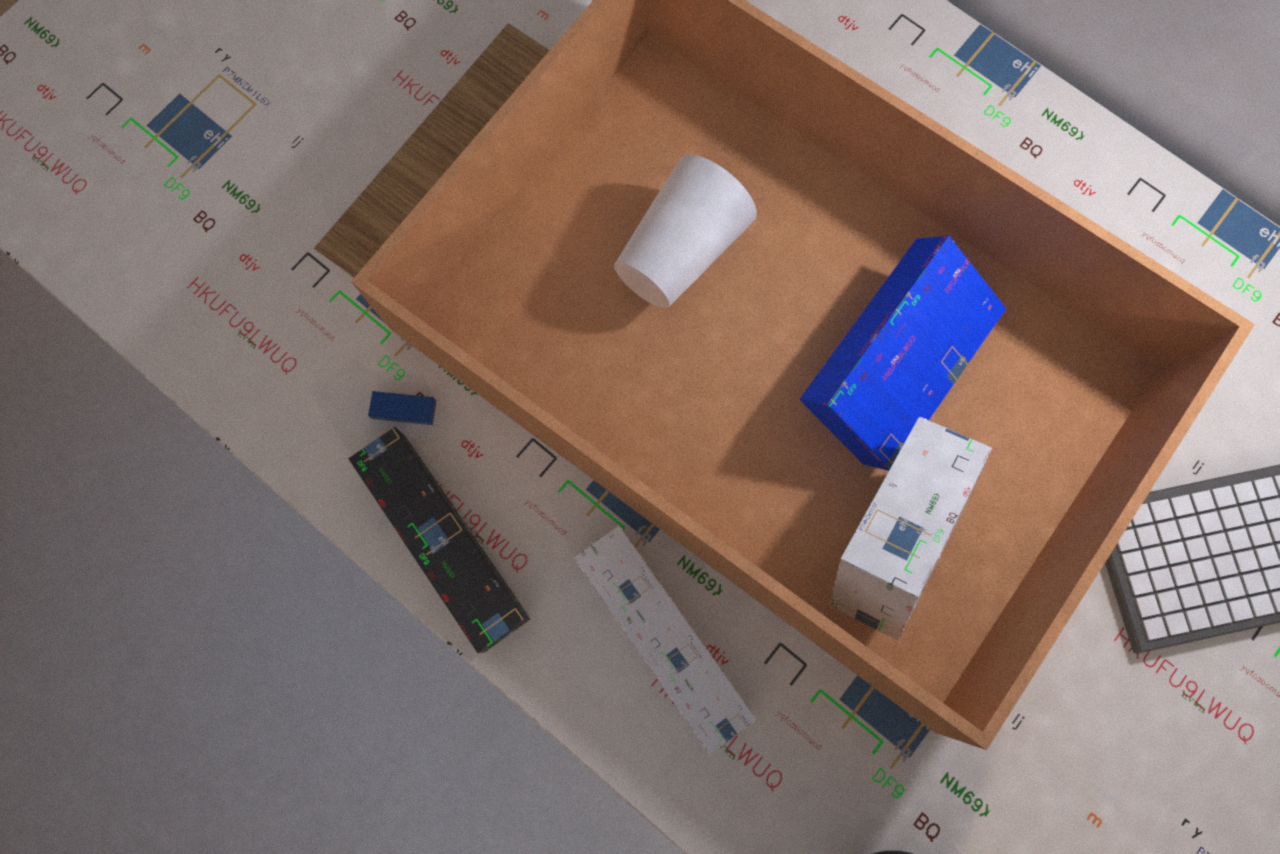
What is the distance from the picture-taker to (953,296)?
2.614ft

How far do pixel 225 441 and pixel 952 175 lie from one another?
68.9 centimetres

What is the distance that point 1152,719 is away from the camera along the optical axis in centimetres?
78.3

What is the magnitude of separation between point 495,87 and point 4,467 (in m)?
1.446

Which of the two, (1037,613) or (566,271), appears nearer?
(1037,613)

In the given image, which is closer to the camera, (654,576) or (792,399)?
(654,576)

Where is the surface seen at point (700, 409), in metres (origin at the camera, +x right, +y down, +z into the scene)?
(0.055, -0.016, 0.840)

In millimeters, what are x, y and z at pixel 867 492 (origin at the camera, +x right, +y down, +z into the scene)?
(202, 58, 823)

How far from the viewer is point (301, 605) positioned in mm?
1721

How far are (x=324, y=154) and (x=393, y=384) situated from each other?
24.6 centimetres

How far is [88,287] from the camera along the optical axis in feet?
2.861

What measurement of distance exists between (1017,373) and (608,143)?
0.442 m

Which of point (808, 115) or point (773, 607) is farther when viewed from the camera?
point (808, 115)

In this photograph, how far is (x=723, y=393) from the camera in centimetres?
84.4

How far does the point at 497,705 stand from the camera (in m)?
1.681

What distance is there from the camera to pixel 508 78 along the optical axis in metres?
0.916

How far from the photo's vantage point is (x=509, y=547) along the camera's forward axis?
2.680ft
